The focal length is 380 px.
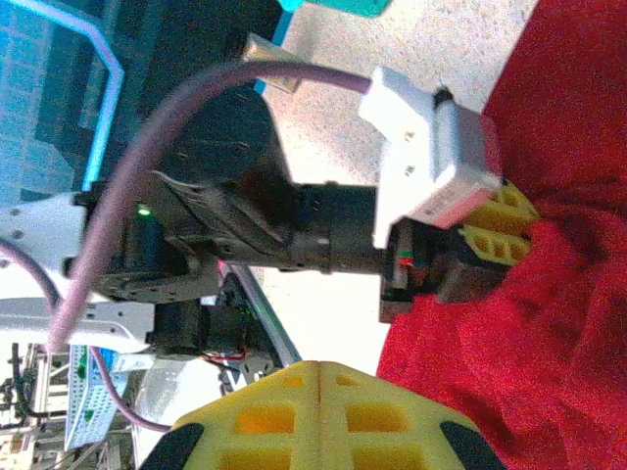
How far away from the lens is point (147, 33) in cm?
57.5

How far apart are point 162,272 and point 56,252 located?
0.07 meters

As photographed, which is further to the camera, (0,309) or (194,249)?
(0,309)

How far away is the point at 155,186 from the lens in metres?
0.18

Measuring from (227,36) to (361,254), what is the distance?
554mm

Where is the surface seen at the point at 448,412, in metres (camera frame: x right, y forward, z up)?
(0.023, 0.066, -0.030)

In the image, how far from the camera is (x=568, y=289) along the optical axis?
19.9 cm

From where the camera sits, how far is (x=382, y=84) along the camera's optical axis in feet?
0.55

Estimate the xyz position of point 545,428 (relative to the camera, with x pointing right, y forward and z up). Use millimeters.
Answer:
(133, 218, -109)

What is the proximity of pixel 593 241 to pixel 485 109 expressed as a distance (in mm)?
136

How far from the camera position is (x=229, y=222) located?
189mm

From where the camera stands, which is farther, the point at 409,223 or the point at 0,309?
the point at 0,309

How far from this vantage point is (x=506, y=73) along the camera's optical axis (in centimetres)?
28.4

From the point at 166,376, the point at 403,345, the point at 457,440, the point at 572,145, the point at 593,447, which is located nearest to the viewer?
the point at 457,440

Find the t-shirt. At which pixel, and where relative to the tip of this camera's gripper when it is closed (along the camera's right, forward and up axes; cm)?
(549, 352), offset (11.8, 10.0, -2.4)

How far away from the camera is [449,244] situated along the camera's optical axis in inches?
7.98

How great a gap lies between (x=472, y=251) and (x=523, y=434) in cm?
12.1

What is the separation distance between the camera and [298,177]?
0.50m
